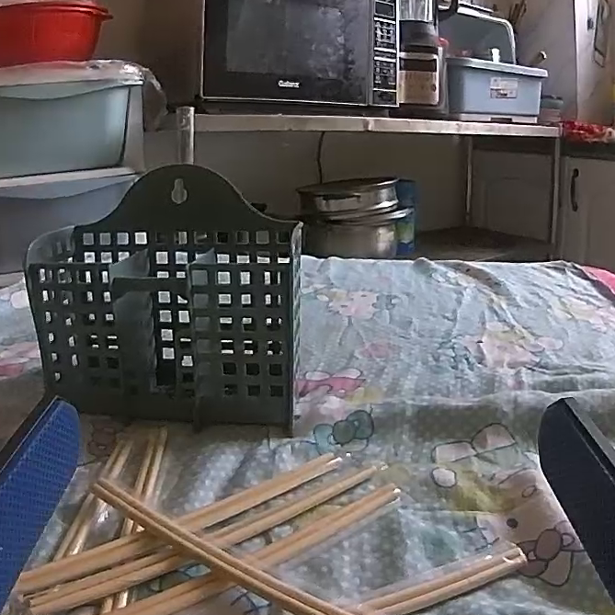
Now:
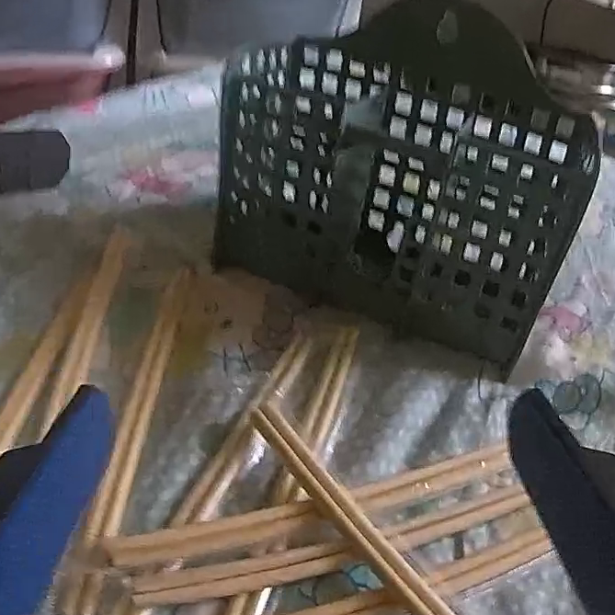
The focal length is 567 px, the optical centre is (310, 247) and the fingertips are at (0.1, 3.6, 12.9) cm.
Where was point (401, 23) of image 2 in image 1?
[144, 196]
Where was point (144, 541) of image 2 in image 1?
[33, 573]
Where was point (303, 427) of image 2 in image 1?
[133, 492]
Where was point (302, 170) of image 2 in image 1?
[97, 323]
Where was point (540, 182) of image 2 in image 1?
[275, 282]
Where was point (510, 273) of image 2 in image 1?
[263, 353]
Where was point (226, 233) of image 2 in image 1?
[53, 386]
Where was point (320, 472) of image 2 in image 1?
[149, 512]
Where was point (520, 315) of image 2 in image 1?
[281, 381]
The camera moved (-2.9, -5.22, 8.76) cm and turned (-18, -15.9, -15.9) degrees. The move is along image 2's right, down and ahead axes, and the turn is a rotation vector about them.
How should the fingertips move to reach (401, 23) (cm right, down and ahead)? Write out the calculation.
Same point in image 1: (144, 196)
Lens distortion: too large to triangulate
Estimated depth ≈ 28.6 cm
Right of the camera ≈ 4.9 cm
Down from the camera ≈ -12.1 cm
From the fingertips = (right, down, depth) − fingertips = (4.9, -12.1, 28.6) − (0.1, 3.6, 12.9) = (4.8, -15.7, 15.7) cm
Between the fingers? no
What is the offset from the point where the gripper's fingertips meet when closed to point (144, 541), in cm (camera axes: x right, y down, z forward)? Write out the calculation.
Same point in image 1: (33, 573)
Lens distortion: too large to triangulate
Estimated depth ≈ 15.4 cm
Right of the camera ≈ -5.2 cm
Down from the camera ≈ 9.2 cm
From the fingertips = (right, down, depth) − fingertips = (-5.2, 9.2, 15.4) − (0.1, 3.6, 12.9) = (-5.3, 5.6, 2.5) cm
Between the fingers? no
